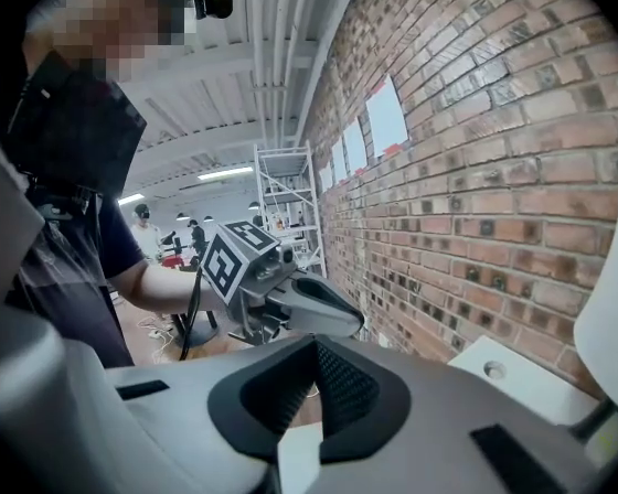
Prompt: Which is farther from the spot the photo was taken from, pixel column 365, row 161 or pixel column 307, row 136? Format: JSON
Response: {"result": "pixel column 307, row 136"}

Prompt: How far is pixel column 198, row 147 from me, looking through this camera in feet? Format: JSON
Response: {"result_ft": 7.9}

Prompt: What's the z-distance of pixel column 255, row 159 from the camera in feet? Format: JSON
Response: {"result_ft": 5.3}

